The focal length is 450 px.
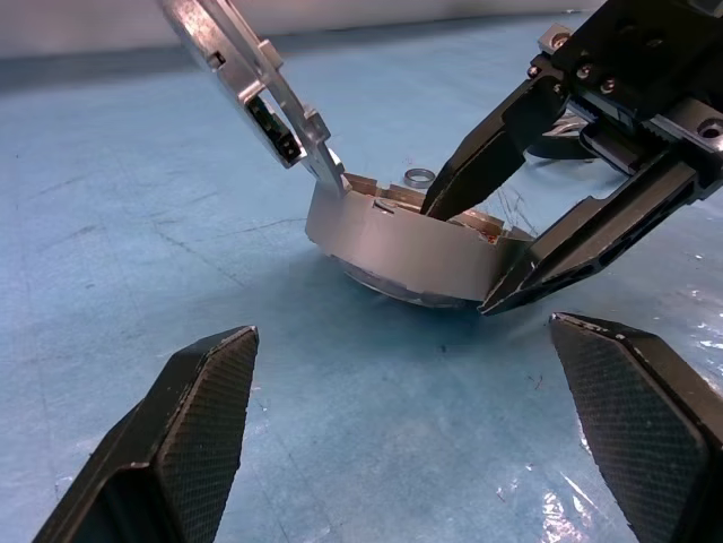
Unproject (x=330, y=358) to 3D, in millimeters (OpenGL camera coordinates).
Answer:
(-12, -31, -168)

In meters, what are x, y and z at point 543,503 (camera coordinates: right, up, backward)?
(0.053, -0.067, -0.130)

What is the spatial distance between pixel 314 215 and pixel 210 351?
0.327ft

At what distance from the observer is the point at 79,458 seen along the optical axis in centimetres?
13.2

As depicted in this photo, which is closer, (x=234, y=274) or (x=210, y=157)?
(x=234, y=274)

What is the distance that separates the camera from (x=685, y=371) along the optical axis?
0.233ft

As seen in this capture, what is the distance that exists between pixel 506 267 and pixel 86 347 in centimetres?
15.9

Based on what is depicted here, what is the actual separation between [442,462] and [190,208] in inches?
7.09

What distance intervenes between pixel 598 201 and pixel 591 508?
0.094m

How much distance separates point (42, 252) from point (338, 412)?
0.526 feet

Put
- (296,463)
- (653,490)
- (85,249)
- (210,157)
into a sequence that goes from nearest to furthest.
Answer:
(653,490), (296,463), (85,249), (210,157)

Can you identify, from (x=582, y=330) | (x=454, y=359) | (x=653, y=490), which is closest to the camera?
(x=653, y=490)

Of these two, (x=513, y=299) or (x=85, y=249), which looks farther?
(x=85, y=249)

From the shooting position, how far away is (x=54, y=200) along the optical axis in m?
0.238

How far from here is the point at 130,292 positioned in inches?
7.44

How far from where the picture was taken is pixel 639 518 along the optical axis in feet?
0.242

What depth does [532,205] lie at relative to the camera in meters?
0.258

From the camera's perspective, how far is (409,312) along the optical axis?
0.186 meters

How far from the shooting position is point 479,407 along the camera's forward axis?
0.506 ft

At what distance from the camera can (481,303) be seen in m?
0.168

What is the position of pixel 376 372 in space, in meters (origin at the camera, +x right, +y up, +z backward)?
(0.006, -0.035, -0.163)

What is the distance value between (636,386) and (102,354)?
0.550 ft
